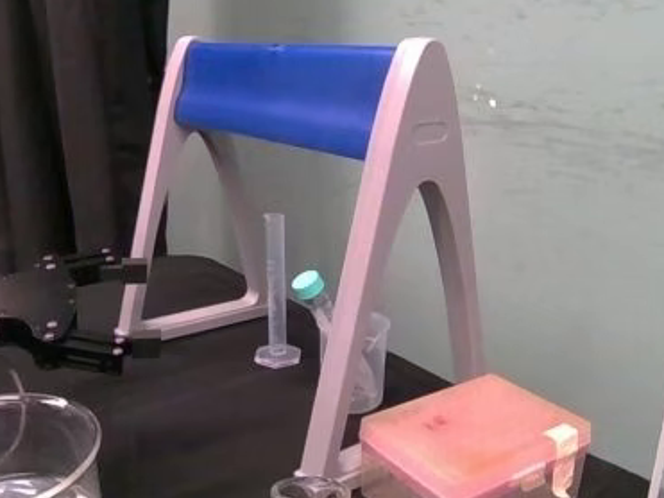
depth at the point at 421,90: 0.402 metres
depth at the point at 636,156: 0.712 metres
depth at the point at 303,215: 1.178 metres
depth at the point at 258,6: 1.185 metres
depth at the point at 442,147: 0.424 metres
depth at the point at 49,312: 0.425 metres
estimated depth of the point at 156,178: 0.617 metres
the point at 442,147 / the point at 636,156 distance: 0.370 metres
